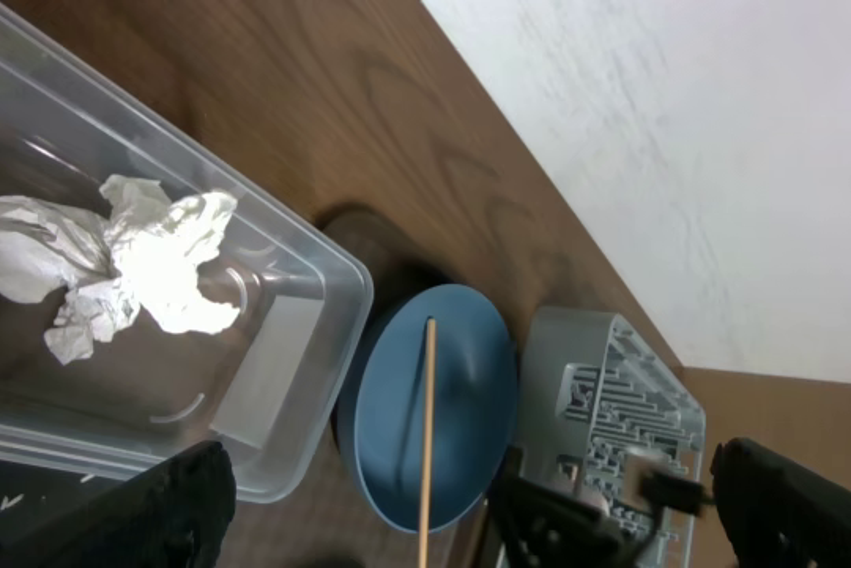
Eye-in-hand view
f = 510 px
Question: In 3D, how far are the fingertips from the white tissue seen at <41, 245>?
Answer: about 23.3 centimeters

